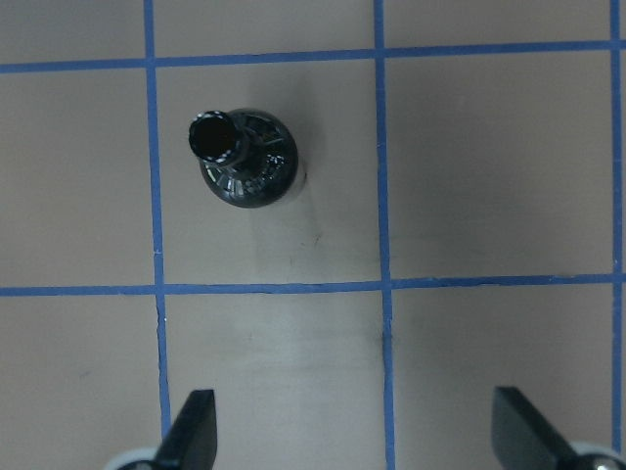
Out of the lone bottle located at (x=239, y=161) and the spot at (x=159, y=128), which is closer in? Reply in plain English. Looking at the lone bottle located at (x=239, y=161) and the spot at (x=159, y=128), the camera sits closer to the lone bottle located at (x=239, y=161).
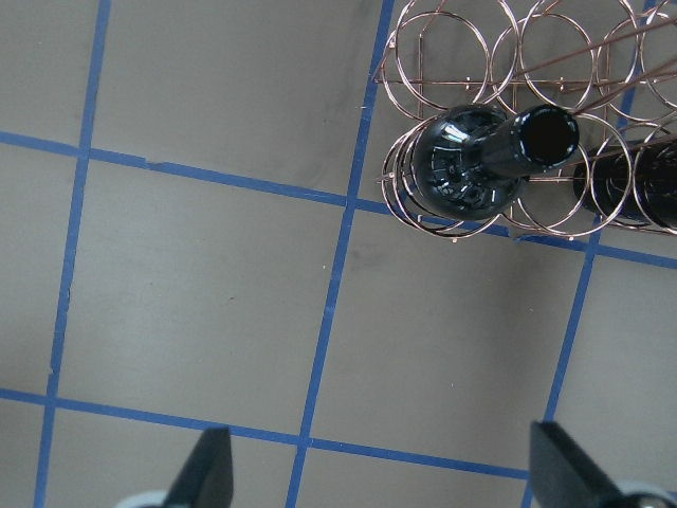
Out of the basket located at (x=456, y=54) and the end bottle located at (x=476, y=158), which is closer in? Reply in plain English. Looking at the basket located at (x=456, y=54) and the end bottle located at (x=476, y=158), the camera sits closer to the end bottle.
